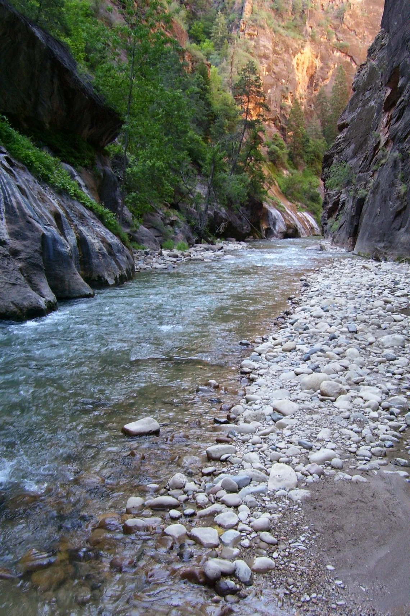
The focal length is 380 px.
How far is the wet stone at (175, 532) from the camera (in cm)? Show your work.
Opposite edges: (163, 532), (187, 532)
Real size ≈ 13.7 cm
Size in the image = 187 − 163 = 24 px
Depth = focal length × real size ÷ size in the image = 380 × 13.7 ÷ 24 = 216.9 cm
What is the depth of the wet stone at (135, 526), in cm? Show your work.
Opposite edges: (122, 528), (146, 523)
Real size ≈ 14.7 cm
Size in the image = √((146 − 122)² + (528 − 523)²) = 25 px
Depth = focal length × real size ÷ size in the image = 380 × 14.7 ÷ 25 = 223.4 cm
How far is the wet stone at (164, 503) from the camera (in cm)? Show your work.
Opposite edges: (144, 503), (179, 502)
Real size ≈ 22.5 cm
Size in the image = √((179 − 144)² + (503 − 502)²) = 35 px
Depth = focal length × real size ÷ size in the image = 380 × 22.5 ÷ 35 = 244.3 cm
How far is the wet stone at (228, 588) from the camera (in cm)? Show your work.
Opposite edges: (214, 588), (239, 588)
Real size ≈ 12.1 cm
Size in the image = 239 − 214 = 25 px
Depth = focal length × real size ÷ size in the image = 380 × 12.1 ÷ 25 = 183.9 cm
